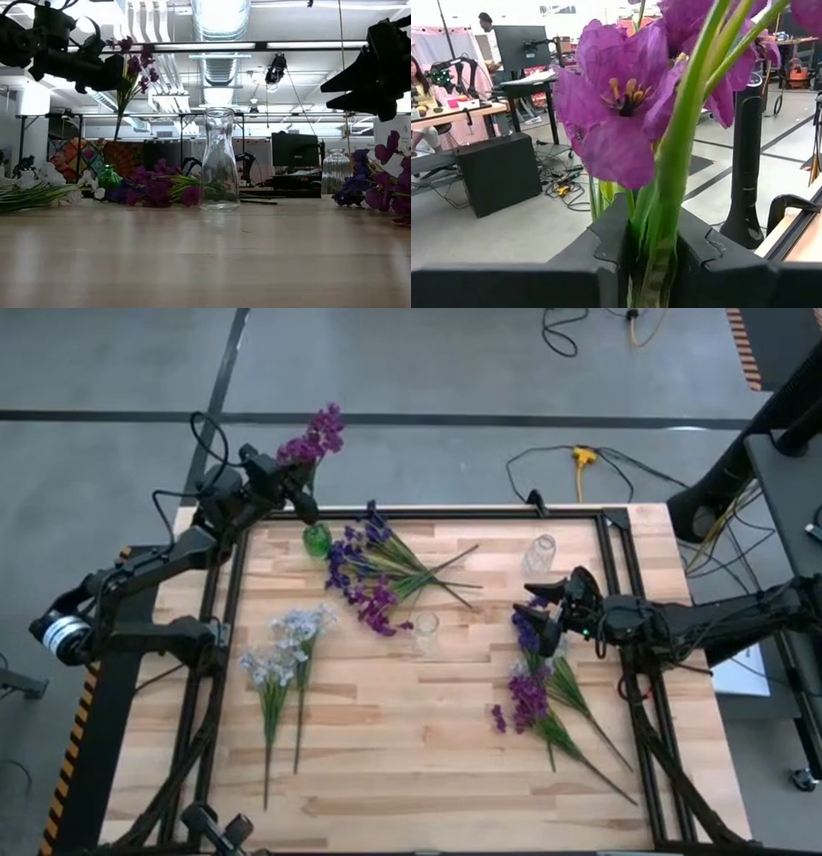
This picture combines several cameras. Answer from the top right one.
Range to the blossoms at <614, 102>? [m] Leave out the unit. Answer: 0.08
At what distance from the camera does point <506, 132> appear? [m] Leave out the unit. Answer: 2.59
If I'm looking through this camera, how far away is point <518, 227>? [m] Leave out the unit. Answer: 2.10
So how far away from us is point <555, 54> in this picture? [m] Leave out the unit. Answer: 3.06
depth of point <494, 153> relative to point <571, 239>, how much more
[m] Leave out the unit. Answer: 0.29
How much further from the camera does point <541, 73> appear to be than point <531, 167>? [m] Leave out the unit. Answer: 0.65
